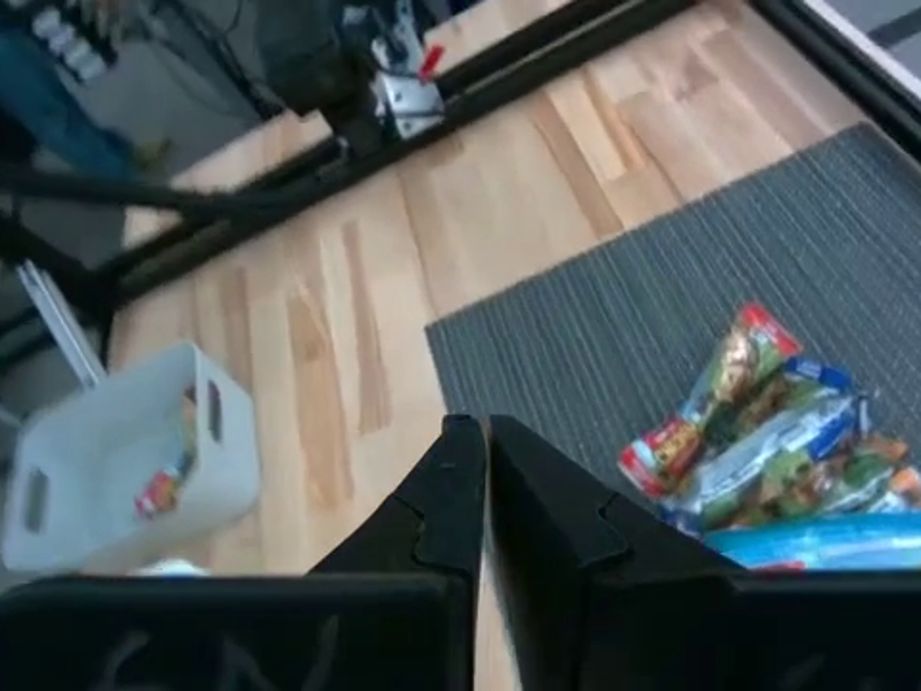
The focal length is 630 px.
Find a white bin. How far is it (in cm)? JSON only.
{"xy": [96, 444], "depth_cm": 57.3}
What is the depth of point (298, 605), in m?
0.035
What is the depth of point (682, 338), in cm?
42.4
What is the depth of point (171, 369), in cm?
53.7
